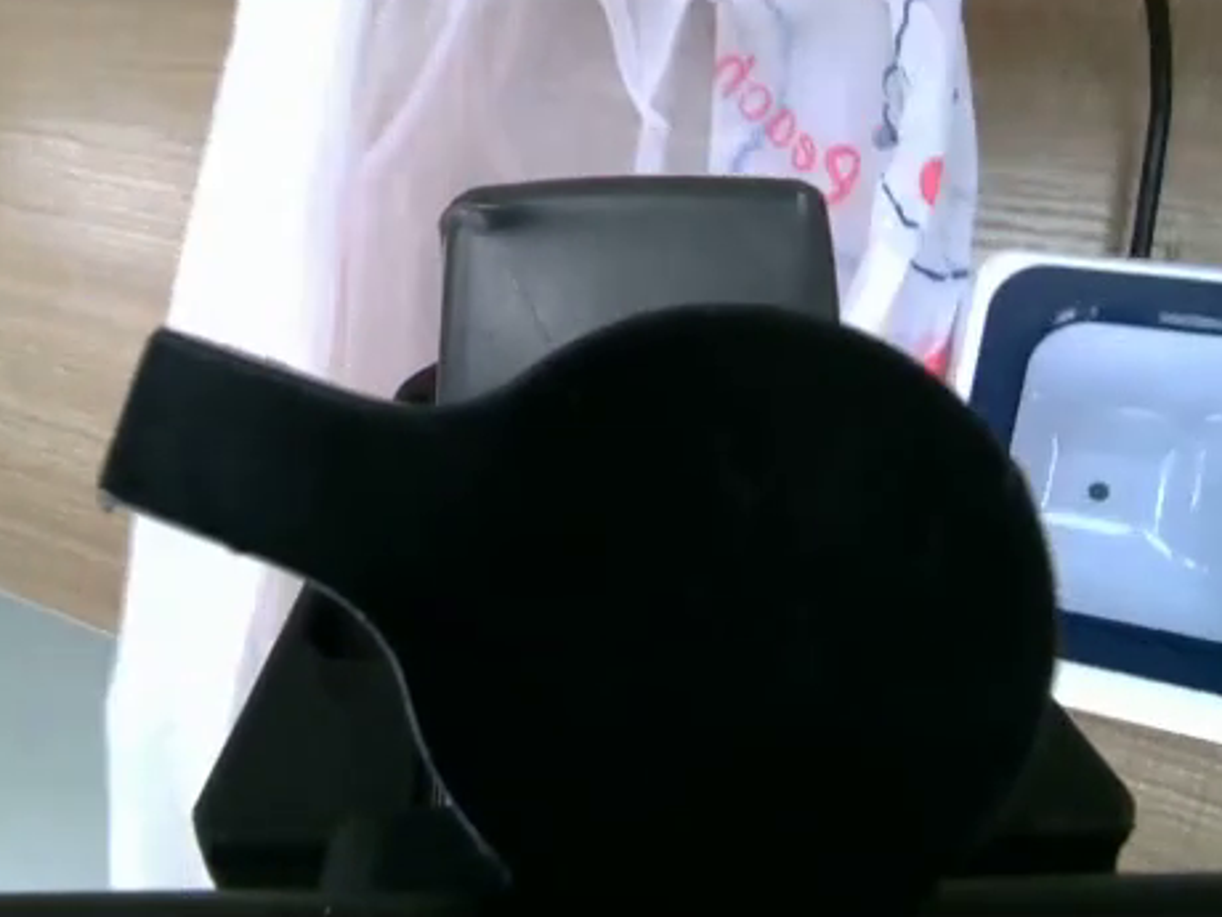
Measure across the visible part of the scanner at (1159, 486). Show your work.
Real size ≈ 10.7 cm
Edge pixels: (1159, 264), (1159, 729)
Size in the image = 729 − 264 = 465 px
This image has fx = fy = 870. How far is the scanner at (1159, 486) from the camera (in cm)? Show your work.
Distance = focal length × real size / size in the image = 870 × 10.7 / 465 = 20.0 cm
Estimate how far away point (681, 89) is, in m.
0.304
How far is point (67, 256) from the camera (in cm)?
39.6
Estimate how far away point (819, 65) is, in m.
0.271
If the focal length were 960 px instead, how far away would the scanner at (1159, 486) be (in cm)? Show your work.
Distance = focal length × real size / size in the image = 960 × 10.7 / 465 = 22.1 cm
